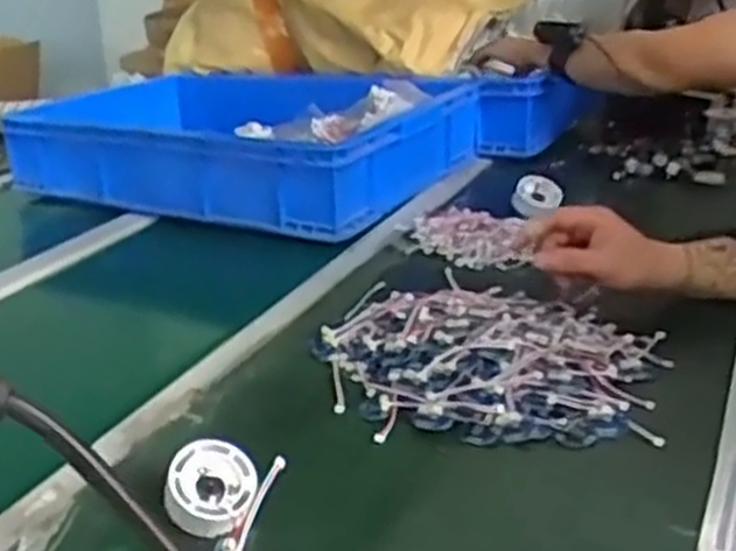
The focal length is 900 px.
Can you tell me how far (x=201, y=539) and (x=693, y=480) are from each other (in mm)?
325

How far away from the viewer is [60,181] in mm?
1248

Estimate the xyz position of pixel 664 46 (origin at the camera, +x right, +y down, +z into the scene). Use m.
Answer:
(0.377, -0.297, 1.215)

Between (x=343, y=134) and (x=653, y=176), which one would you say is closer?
(x=343, y=134)

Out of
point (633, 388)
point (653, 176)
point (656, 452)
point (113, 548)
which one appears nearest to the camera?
point (113, 548)

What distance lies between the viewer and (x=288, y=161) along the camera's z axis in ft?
3.40

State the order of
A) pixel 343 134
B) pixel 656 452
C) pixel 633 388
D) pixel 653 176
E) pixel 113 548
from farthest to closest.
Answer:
1. pixel 653 176
2. pixel 343 134
3. pixel 633 388
4. pixel 656 452
5. pixel 113 548

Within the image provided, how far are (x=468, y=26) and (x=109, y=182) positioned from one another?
0.62 meters

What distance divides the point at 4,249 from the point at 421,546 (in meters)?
0.95

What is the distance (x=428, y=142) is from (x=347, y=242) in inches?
9.04

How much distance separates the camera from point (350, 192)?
106.0cm

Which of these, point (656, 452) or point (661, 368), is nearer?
point (656, 452)

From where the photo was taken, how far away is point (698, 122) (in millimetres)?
1445

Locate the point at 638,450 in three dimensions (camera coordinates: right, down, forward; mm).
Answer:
(186, 122, 664)

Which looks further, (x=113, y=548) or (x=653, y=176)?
(x=653, y=176)

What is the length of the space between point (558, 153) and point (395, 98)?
1.217 ft

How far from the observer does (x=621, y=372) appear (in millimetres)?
753

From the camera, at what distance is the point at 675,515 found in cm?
59.3

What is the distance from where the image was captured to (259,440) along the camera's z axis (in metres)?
0.66

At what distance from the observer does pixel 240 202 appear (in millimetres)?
1102

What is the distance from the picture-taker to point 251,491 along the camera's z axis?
0.56 meters

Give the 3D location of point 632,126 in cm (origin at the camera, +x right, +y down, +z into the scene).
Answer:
(38.6, -22.2, 139.0)

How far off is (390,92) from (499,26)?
475mm
